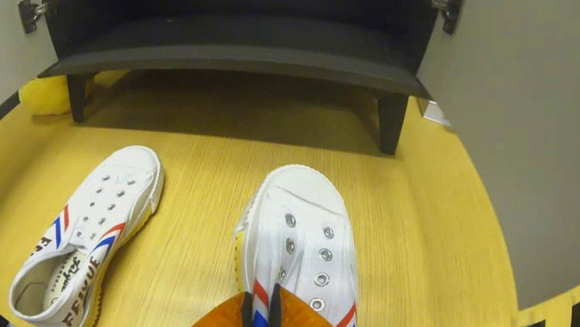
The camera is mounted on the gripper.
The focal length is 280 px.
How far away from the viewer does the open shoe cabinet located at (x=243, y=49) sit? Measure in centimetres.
25.0 cm

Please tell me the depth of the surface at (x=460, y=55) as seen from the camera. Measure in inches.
6.7 in

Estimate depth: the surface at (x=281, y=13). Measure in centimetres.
39.0 cm

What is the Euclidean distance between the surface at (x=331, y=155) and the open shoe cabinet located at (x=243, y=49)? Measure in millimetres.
170 mm

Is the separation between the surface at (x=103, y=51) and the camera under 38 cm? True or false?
true

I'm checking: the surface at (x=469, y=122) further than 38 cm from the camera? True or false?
false

